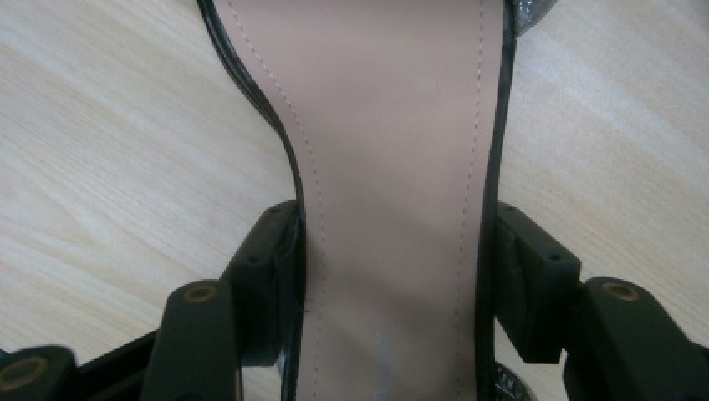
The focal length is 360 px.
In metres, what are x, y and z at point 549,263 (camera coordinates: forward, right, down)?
(0.070, 0.038, 0.012)

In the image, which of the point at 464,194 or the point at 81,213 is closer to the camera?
the point at 464,194

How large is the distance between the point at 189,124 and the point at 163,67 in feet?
0.06

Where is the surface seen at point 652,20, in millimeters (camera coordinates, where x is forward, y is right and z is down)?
(107, 89, -54)

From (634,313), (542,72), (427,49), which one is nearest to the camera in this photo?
(634,313)

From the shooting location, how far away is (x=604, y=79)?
0.366ft

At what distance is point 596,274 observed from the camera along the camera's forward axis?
0.13m

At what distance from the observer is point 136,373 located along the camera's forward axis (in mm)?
62

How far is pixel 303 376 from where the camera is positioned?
0.09 m

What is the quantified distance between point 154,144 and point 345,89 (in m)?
0.07

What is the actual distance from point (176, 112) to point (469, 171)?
9.4 centimetres

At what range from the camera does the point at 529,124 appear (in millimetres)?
116

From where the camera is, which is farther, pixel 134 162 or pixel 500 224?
pixel 134 162

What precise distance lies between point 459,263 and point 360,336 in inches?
1.13

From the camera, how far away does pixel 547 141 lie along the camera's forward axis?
11.8 cm

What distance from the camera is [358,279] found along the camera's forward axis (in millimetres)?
85

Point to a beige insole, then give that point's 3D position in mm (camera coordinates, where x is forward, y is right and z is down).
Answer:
(377,107), at (84, 6, -22)

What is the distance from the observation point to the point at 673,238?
0.13 m
